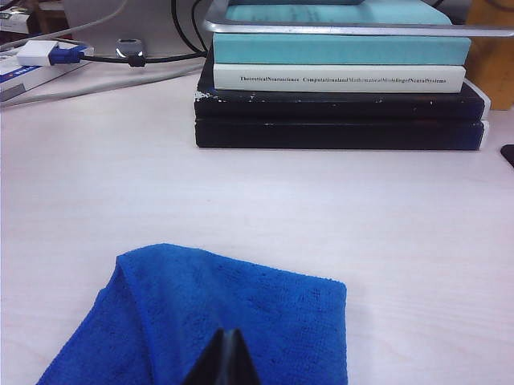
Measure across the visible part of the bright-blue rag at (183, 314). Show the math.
Real span ≈ 14.8 cm
Edge pixels: (87, 314), (344, 314)
Apparent span = 344 − 87 = 257 px
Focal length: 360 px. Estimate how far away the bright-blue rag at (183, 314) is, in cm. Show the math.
Distance = focal length × real span ÷ apparent span = 360 × 14.8 ÷ 257 = 20.7 cm
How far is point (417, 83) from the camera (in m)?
0.37
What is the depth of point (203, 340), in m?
0.18
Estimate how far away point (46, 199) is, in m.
0.31
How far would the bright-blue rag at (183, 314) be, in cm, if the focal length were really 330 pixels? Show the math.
Distance = focal length × real span ÷ apparent span = 330 × 14.8 ÷ 257 = 19.0 cm
